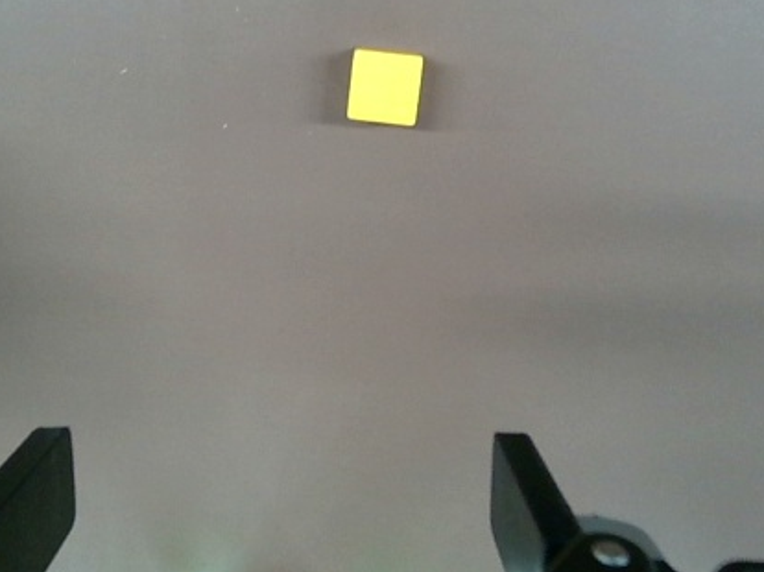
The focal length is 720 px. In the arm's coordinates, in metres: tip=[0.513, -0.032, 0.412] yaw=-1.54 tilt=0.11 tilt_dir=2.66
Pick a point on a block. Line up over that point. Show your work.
Block: pixel (388, 78)
Where the gripper would land: (346, 156)
Offset right in the image ≈ 0.032 m
Offset up in the image ≈ 0.064 m
Image right, in the arm's axes = (cos(yaw), sin(yaw)) = (cos(-1.54), sin(-1.54)) = (0.031, -1.000)
Image up, in the arm's axes = (-sin(yaw), cos(yaw)) = (1.000, 0.031)
Move = offset right · image right + offset up · image up = 0.032 · (0.031, -1.000) + 0.064 · (1.000, 0.031) = (0.065, -0.030) m
Target = tip + move = (0.513, -0.032) + (0.065, -0.030) = (0.578, -0.062) m
Distance to move = √(0.065² + (-0.030)²) = 0.072 m
Lined up already (within 0.02 m)? 0.072 ≥ 0.02, so no
